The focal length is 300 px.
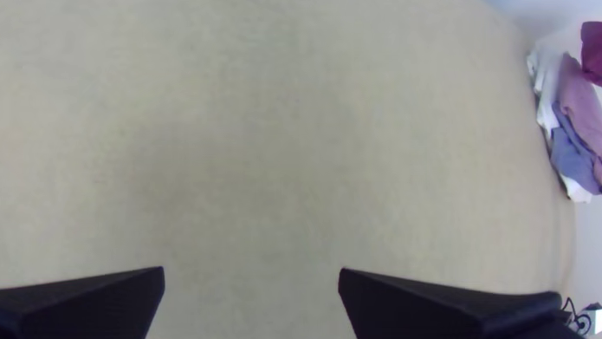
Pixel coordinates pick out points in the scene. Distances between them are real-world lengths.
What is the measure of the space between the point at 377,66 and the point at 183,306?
0.858 feet

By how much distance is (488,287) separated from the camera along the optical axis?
0.303 m

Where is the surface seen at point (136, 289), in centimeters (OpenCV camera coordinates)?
(-4.9, 3.6, 7.6)

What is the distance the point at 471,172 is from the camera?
309 mm

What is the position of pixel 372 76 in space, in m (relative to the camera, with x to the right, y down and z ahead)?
(0.069, -0.086, 0.266)

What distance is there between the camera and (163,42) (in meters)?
0.192

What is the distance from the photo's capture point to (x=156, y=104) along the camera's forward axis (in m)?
0.183

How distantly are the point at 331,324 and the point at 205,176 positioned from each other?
0.477ft

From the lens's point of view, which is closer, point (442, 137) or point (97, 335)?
point (97, 335)

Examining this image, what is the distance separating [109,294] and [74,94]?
17.0 cm

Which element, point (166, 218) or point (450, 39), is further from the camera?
point (450, 39)

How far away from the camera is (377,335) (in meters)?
0.080

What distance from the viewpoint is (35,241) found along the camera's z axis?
13.3 cm

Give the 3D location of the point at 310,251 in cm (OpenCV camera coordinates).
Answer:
(0.8, 5.9, 21.0)

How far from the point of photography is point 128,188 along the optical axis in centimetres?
16.7

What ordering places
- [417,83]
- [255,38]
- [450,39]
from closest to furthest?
[255,38] → [417,83] → [450,39]

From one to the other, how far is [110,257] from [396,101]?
10.63 inches

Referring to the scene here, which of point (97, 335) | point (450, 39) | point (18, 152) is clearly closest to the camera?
point (97, 335)

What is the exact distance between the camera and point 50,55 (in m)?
0.154

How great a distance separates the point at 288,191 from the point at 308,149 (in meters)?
0.036

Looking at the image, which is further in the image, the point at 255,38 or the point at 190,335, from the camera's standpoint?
the point at 255,38

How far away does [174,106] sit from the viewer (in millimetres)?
188

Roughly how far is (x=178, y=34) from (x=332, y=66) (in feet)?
0.423
